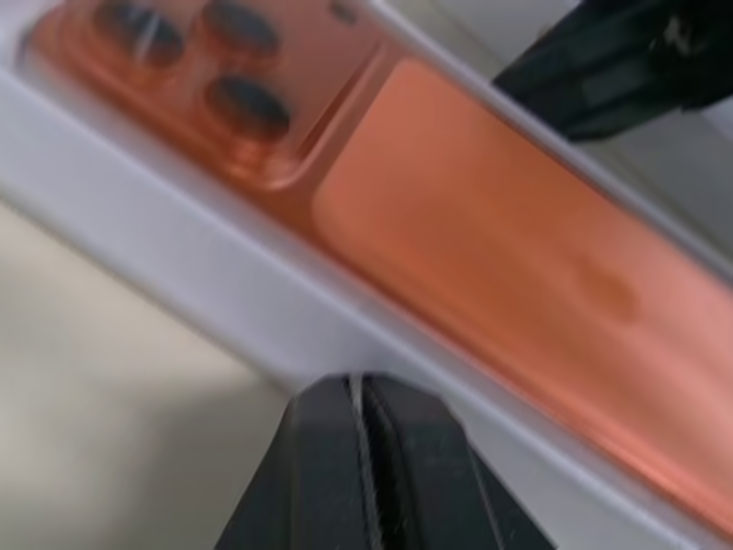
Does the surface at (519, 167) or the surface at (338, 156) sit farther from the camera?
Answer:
The surface at (519, 167)
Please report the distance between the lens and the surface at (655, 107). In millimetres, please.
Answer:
~179 millimeters
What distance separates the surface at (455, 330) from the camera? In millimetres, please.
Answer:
~103 millimeters
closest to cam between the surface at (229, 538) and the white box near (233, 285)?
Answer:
The surface at (229, 538)
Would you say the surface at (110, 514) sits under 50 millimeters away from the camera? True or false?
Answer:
False
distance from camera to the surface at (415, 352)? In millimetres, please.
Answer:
~98 millimeters
